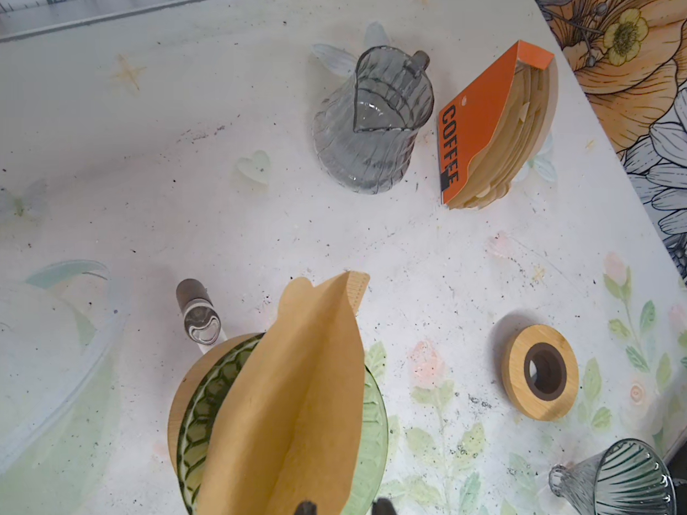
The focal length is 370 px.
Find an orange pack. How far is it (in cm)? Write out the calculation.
Position in the image: (493, 125)
Endpoints: (455, 97), (532, 153)
Apparent size = sqrt((532 - 455)**2 + (153 - 97)**2) = 95 px
Actual size ~ 10.3 cm
Distance = focal length * actual size / apparent size = 370 * 10.3 / 95 = 40.1 cm
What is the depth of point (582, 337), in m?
0.48
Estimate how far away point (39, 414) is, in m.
0.28
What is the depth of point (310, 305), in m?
0.14
